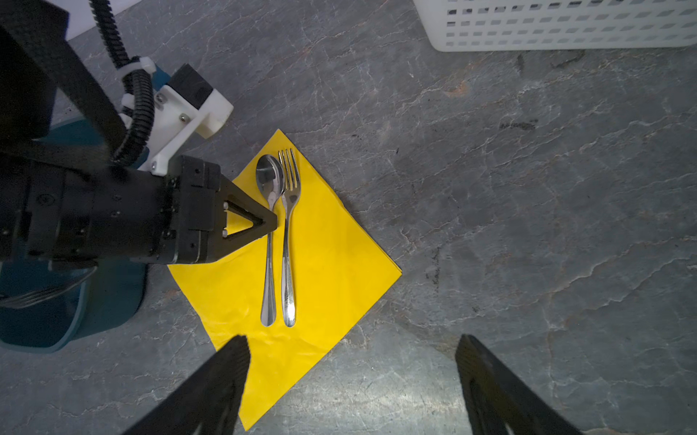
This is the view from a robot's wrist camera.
Looking at this frame, how far are the fingertips from the spoon at (x=269, y=256) (cm)? Leave out the unit. Answer: 18.3
Tell me which way, left or right, the TCP should go for the teal tub at (x=113, y=301). Answer: left
How far am I from the paper napkin at (x=331, y=245), measured at the fingertips (cm)? Leave out the unit. Answer: 14.6
How far ahead, along the approach direction, is the teal tub at (x=113, y=301) from the gripper fingers (cm)? Leave out the unit. Answer: 13.6
